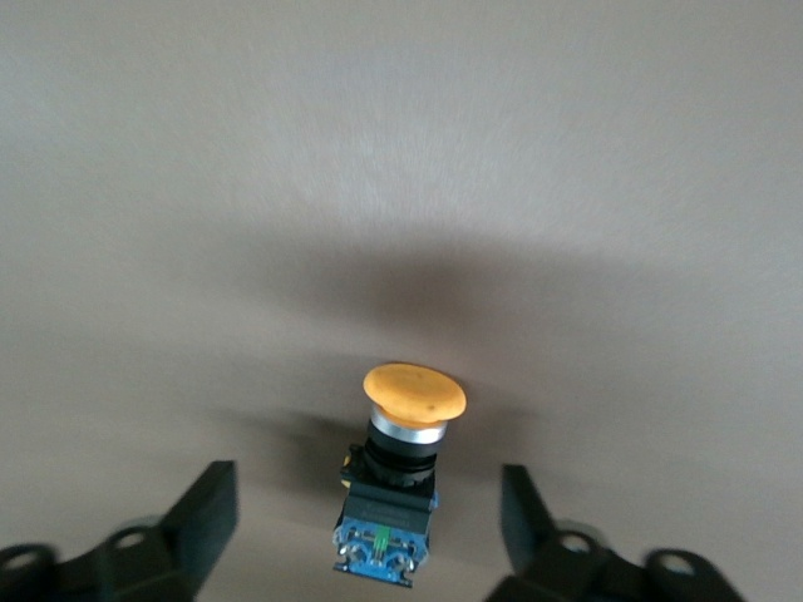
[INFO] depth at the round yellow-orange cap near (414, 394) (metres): 0.18
